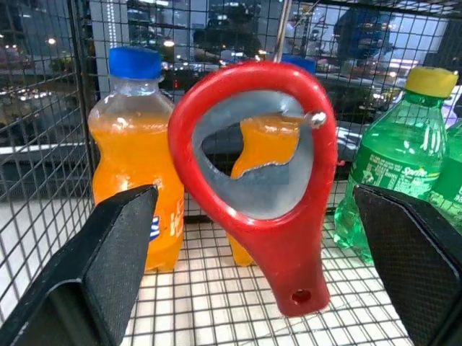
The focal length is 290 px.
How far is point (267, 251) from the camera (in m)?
0.09
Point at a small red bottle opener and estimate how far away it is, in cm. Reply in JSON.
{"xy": [283, 243], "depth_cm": 8.8}
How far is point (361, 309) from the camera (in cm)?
21.4
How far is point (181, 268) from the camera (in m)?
0.24
